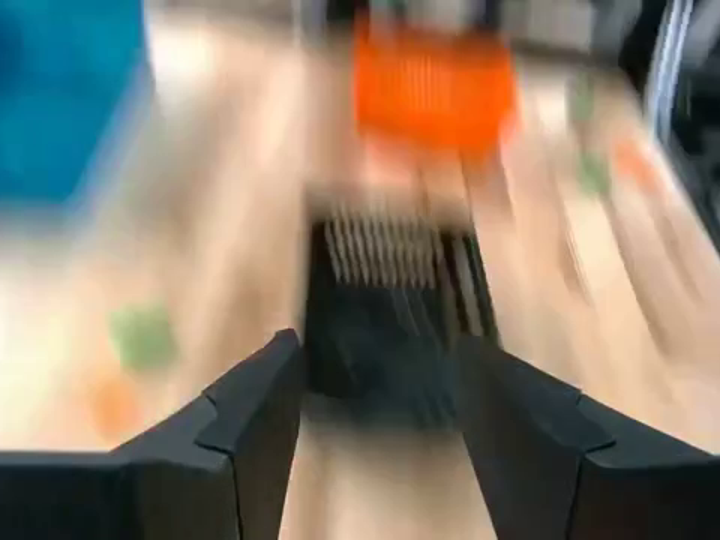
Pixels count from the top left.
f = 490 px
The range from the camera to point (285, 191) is 16.2 in.
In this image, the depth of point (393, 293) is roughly 13.7 in.
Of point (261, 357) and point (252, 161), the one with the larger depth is point (252, 161).
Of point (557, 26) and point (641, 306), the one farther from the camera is point (557, 26).
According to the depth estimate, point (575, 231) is 16.9 in from the camera.
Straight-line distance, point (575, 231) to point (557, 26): 16.0 in.
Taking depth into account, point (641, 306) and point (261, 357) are 14.8 in apart.
